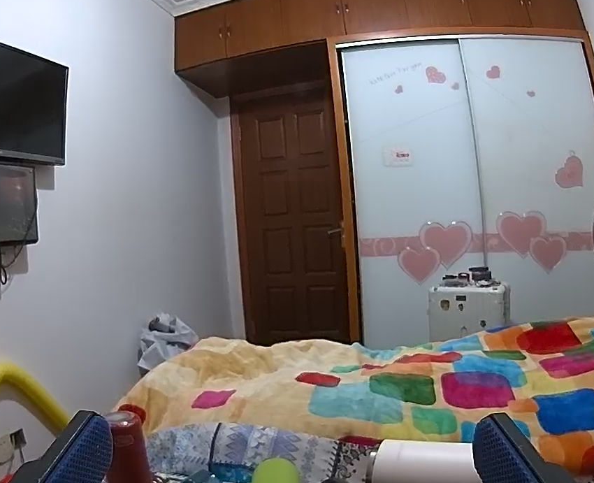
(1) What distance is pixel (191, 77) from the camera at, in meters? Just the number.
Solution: 2.734
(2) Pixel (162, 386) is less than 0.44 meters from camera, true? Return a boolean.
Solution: False
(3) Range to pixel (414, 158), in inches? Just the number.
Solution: 88.8
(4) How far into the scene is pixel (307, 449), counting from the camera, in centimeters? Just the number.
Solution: 67.9
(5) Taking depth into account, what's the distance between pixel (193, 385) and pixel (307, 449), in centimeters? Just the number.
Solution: 38.8
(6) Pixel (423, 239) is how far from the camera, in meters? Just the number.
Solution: 2.241
